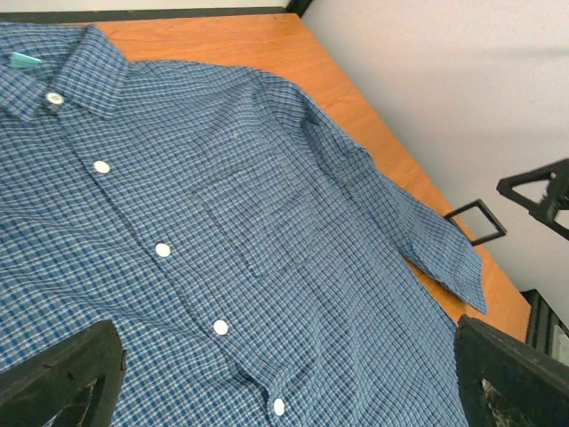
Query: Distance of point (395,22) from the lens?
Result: 607 mm.
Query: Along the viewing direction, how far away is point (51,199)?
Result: 275 mm.
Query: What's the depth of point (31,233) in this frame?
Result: 256 mm.
